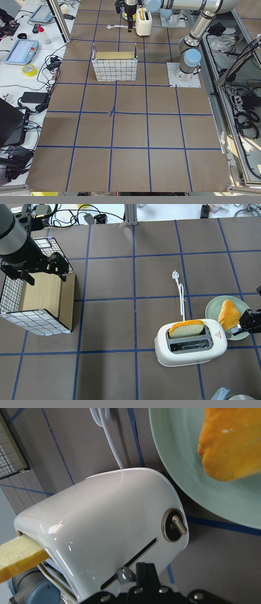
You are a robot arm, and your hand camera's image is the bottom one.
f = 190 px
For a straight-on approach to the small lever at (123, 573), what lateral and vertical repositioning does the gripper need first? -> Needs 0.8 inches to the left and 0.0 inches up to point at the small lever at (123, 573).
Determine the displacement, expressed in the gripper frame, that brings the fingertips to the toaster at (101, 526). -> Move 1.5 inches to the left, 1.6 inches up and 0.6 inches forward.
